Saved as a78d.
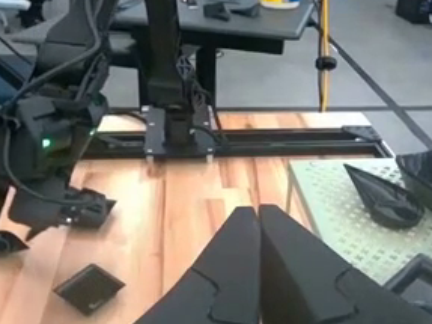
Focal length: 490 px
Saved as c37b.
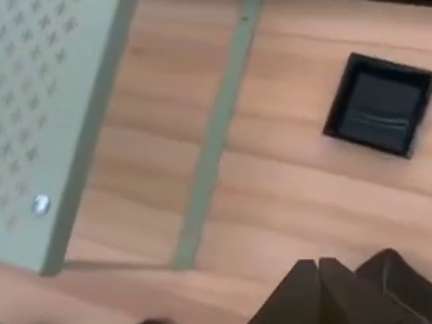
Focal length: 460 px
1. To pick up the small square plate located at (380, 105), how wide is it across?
5.9 cm
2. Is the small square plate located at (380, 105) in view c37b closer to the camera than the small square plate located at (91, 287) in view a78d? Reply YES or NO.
YES
